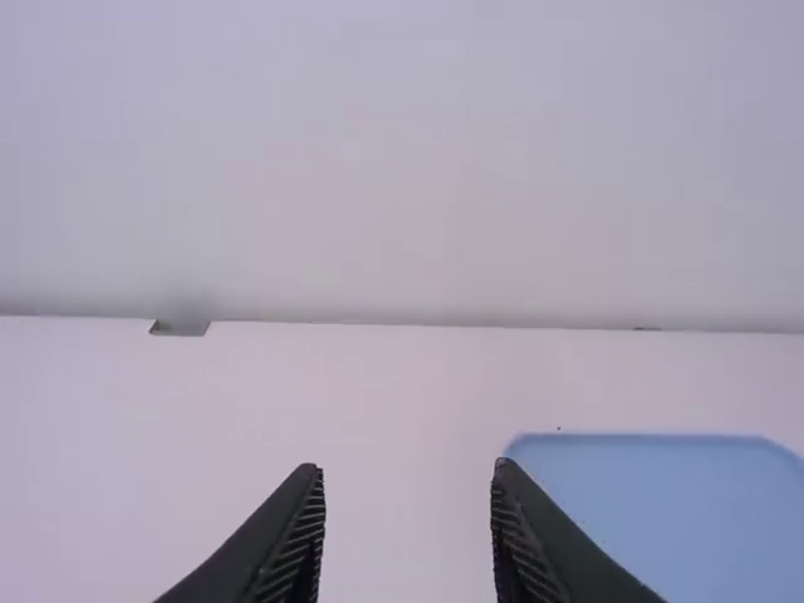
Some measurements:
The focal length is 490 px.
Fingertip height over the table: 269 millimeters.
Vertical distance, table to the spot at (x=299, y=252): 81 millimeters.
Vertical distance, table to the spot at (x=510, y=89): 267 millimeters.
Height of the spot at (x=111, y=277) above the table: 37 millimeters.
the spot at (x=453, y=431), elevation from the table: 0 millimeters.
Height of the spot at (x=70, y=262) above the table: 56 millimeters.
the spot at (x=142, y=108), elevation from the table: 233 millimeters.
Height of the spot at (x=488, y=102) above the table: 254 millimeters.
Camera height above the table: 351 millimeters.
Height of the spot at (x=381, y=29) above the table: 311 millimeters.
